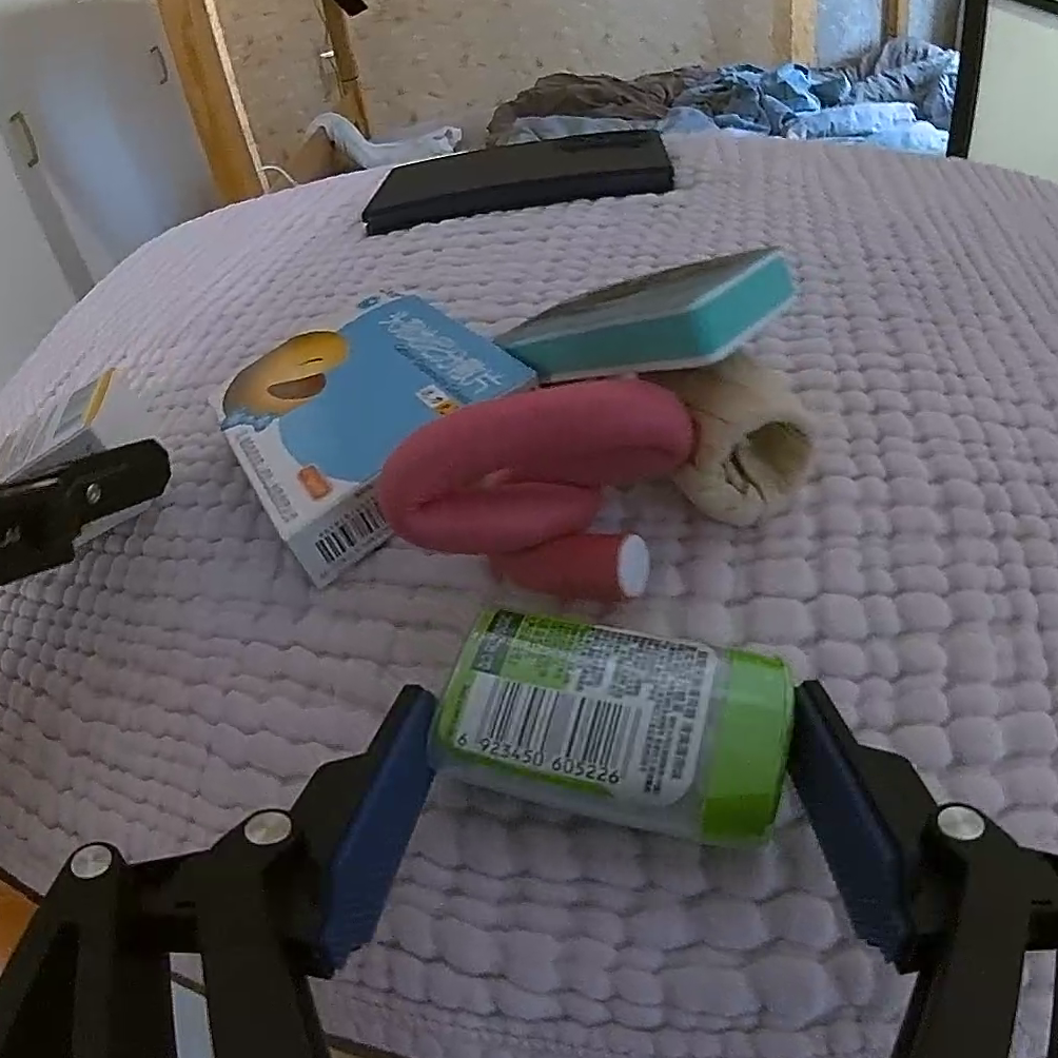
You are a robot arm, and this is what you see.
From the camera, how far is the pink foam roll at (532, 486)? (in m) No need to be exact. The camera is 0.13 m from the pink foam roll at (532, 486).
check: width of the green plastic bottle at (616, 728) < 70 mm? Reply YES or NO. YES
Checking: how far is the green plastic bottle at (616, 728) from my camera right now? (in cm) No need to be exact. 10 cm from the camera.
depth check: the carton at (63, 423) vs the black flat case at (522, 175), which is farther That's the black flat case.
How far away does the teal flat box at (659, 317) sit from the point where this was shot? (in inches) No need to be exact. It's about 5 in away.
